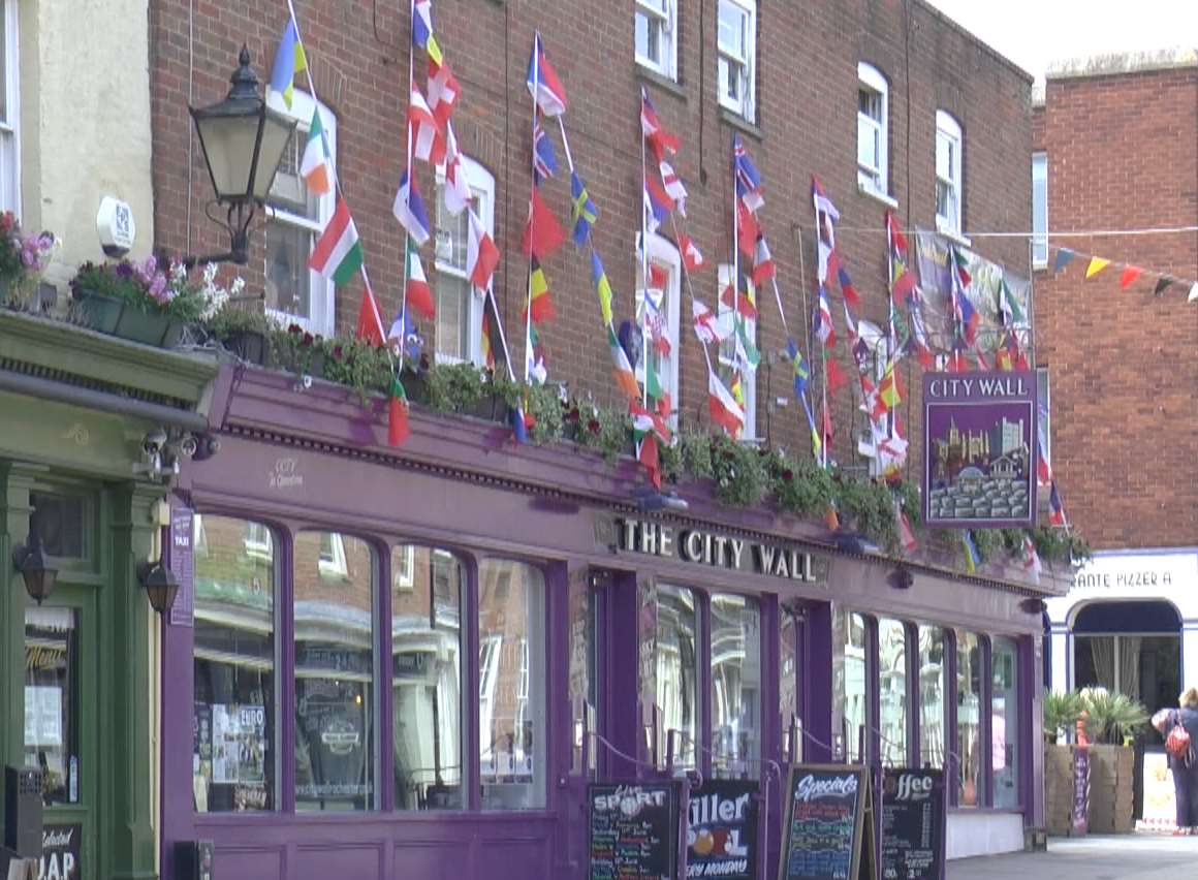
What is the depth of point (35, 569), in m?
12.500
